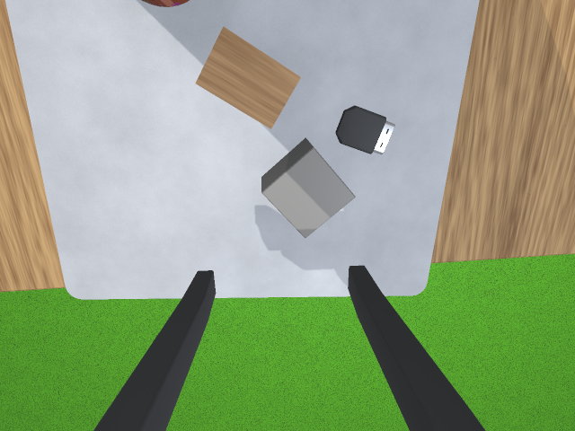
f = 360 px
Question: From fingertips to the block at (247,78), what's the distance? In metres, please. A rough figure will do.
Answer: Roughly 0.13 meters

Question: Before grasping the plug at (364,130), what lateral and vertical alignment move is needed? In metres, please. A rough figure will do.
Answer: Right: 0.06 meters; up: 0.06 meters

Question: am I lined up on the cube at (305,189) to within 0.01 meters
Answer: No

Question: Robot: what's my move to the spot at (176,186) in my own frame, on all axes? In metres, please. A rough figure will do.
Answer: Left: 0.08 meters; up: 0.01 meters; forward: 0.12 meters

Question: Should the hand be moved left or right to match up with the spot at (571,83)?
Answer: Right

Question: How far do the fingertips need to slide left or right to match up with the spot at (47,191)? In metres, please. A rough figure will do.
Answer: Left: 0.18 meters

